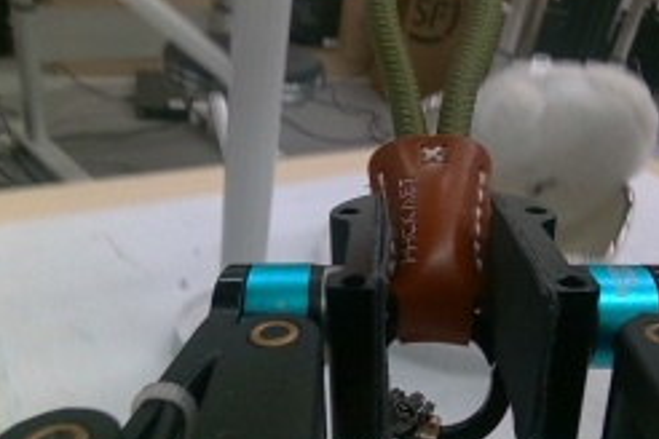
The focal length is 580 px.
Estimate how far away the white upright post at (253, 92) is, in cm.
21.5
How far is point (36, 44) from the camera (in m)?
1.545
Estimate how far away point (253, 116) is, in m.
0.224
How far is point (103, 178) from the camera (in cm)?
167.5
